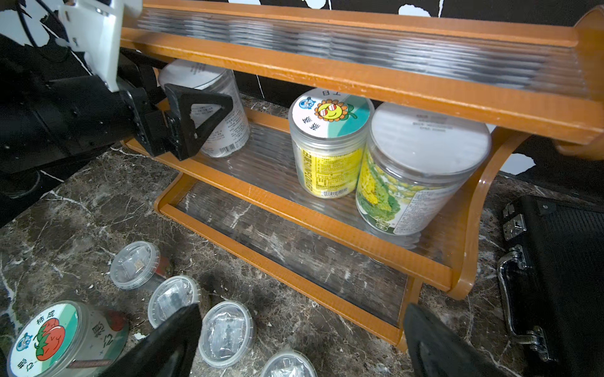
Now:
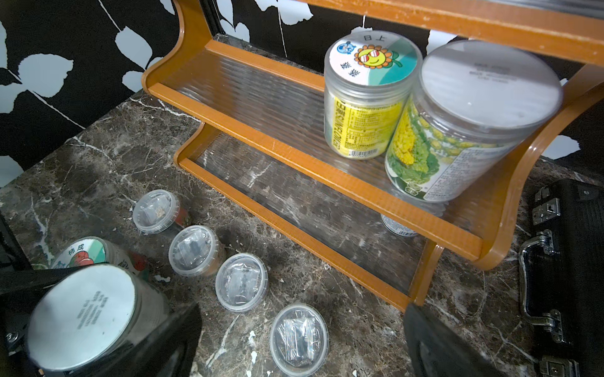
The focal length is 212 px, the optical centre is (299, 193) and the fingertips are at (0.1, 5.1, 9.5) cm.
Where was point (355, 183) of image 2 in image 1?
[329, 222]
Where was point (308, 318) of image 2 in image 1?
[297, 366]
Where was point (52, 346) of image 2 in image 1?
out of view
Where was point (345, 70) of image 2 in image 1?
[307, 124]
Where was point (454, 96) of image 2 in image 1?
[400, 148]
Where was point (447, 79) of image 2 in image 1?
[392, 133]
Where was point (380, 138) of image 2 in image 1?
[348, 178]
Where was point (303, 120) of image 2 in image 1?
[282, 159]
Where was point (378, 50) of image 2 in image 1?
[336, 103]
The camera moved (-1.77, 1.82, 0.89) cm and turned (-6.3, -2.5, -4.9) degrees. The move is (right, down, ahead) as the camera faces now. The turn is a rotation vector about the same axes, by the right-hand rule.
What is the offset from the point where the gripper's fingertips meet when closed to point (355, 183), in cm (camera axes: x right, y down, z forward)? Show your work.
In image 1: (329, 222)
Lens distortion: small
With the camera's turn undone = (329, 222) rotated by (6.3, 2.5, 4.9) degrees = (337, 201)
Parallax in x = 337 - 355 = -18 px
Pixels from centre = 337 - 299 = 38 px
Depth = (focal length · move right - pixels from centre · move ahead) / parallax = (212 · (-1.77) - 38 · 0.89) / (-18) = (-375.24 - 33.82) / (-18) = -409.06 / (-18) = 22.7 cm
Right of the camera = (x - centre x) · depth / focal length = (355 - 299) · 22.7 / 212 = 6.0 cm
Down from the camera = (y - centre y) · depth / focal length = (183 - 193) · 22.7 / 212 = -1.1 cm
Offset = (right, down, depth) - fingertips = (6.0, -1.1, 22.7) - (0.1, 5.1, 9.5) = (5.9, -6.2, 13.2) cm
Would closing now pinch that exact spot? no
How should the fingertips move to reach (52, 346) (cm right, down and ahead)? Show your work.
In image 1: out of view, so can't triangulate
Depth by eye ≈ 18.4 cm
Right of the camera ≈ -21.6 cm
Down from the camera ≈ 12.5 cm
Offset = (right, down, depth) - fingertips = (-21.6, 12.5, 18.4) - (0.1, 5.1, 9.5) = (-21.7, 7.4, 8.9) cm
Would closing now pinch that exact spot? no
